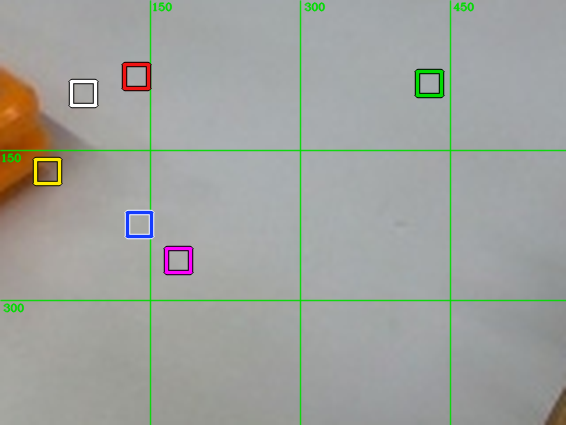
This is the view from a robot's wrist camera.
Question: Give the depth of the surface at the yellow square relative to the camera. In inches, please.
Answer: Around 13.8 in.

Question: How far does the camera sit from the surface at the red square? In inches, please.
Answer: 15.6 in, roughly.

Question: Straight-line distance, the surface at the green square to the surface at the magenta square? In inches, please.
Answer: 6.1 in or so.

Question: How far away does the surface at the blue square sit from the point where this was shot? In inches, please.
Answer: Roughly 12.7 in.

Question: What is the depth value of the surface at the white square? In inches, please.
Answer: I'd estimate 15.3 in.

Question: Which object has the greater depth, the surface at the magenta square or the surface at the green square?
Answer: The surface at the green square is the more distant one.

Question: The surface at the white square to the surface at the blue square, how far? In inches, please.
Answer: About 4.1 in, straight-line.

